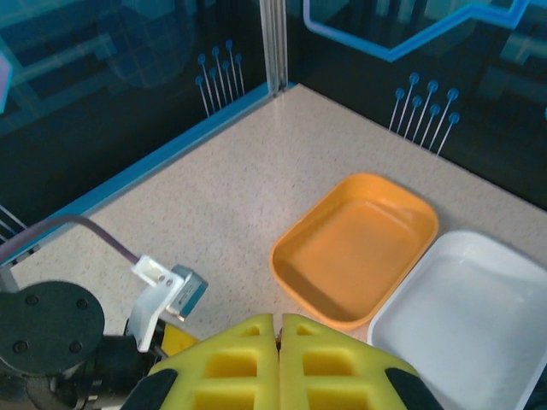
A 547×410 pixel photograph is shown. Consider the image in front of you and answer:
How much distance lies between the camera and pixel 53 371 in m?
0.185

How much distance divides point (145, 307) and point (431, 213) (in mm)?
404

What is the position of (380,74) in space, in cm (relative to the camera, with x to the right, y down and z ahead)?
(20.4, -25.8, 64.1)

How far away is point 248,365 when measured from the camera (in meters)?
0.071

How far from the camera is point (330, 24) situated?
656mm

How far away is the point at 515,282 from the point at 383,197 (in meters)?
0.217

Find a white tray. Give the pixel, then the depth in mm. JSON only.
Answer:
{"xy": [461, 316], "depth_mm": 456}

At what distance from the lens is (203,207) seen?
1.983 feet

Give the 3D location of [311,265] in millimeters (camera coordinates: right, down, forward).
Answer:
(57, 88, 520)

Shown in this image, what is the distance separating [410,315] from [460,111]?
0.357 m

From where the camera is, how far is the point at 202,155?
2.253 ft

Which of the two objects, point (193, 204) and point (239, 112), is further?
point (239, 112)

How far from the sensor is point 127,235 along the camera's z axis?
0.578 meters

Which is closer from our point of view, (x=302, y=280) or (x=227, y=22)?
(x=302, y=280)

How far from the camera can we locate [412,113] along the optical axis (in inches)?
25.14

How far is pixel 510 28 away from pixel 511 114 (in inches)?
4.95

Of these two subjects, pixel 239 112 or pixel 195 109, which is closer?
pixel 195 109

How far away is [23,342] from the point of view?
0.604 feet
